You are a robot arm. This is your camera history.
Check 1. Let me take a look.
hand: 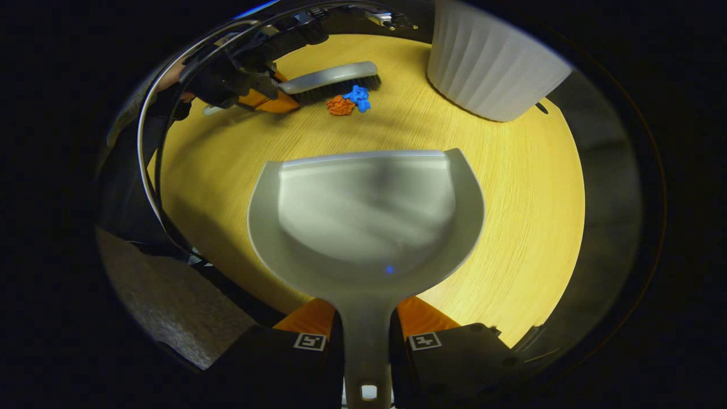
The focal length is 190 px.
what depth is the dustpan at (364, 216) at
17.8 centimetres, roughly.
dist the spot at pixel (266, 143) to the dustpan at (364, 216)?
Best guess: 18.8 centimetres.
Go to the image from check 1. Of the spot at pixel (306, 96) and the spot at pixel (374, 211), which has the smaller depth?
The spot at pixel (374, 211) sits closer.
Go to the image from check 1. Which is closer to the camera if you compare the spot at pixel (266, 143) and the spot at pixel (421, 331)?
The spot at pixel (421, 331), it seems.
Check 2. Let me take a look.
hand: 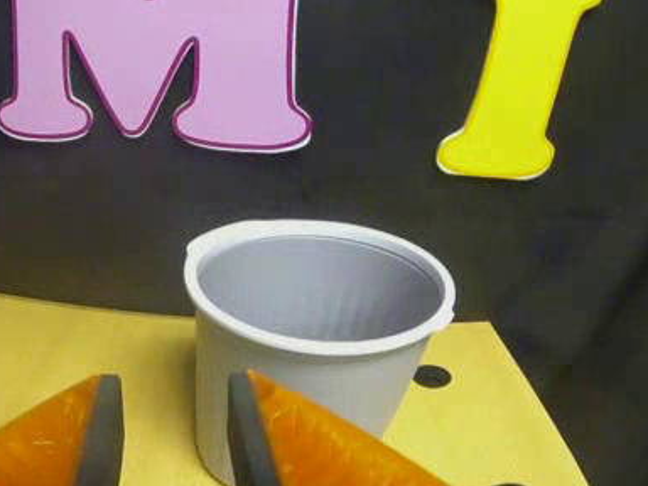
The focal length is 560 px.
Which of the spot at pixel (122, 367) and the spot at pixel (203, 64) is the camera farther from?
The spot at pixel (122, 367) is farther.
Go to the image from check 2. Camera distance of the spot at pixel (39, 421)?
The camera is 11.4 centimetres from the spot at pixel (39, 421).
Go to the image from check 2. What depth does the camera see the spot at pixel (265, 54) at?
About 52.9 centimetres.
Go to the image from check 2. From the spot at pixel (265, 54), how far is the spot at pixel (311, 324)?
Around 33.2 centimetres.
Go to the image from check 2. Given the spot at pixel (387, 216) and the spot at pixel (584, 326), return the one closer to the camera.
The spot at pixel (387, 216) is nearer.
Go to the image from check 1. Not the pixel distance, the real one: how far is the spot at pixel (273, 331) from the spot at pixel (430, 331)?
Estimated: 8.2 centimetres.
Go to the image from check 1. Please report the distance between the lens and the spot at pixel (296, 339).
It's roughly 6.0 centimetres from the lens.
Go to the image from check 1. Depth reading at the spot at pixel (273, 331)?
Around 6.3 centimetres.
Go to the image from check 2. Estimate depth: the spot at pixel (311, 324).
About 59.5 centimetres from the camera.
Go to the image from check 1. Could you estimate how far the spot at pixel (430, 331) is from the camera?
Close to 7.1 centimetres.
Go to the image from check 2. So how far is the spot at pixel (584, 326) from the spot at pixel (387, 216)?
My estimate is 47.1 centimetres.
